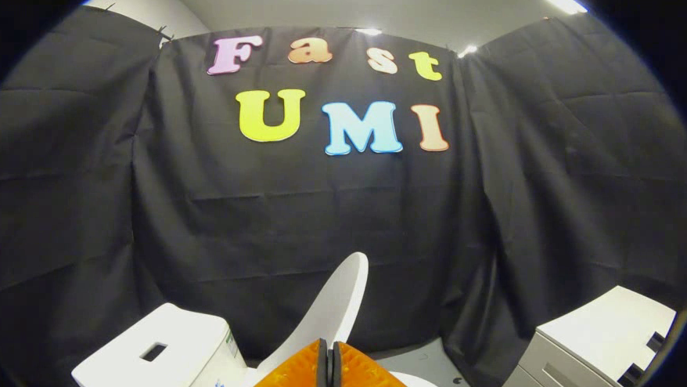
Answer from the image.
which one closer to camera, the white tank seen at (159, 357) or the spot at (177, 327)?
the white tank seen at (159, 357)
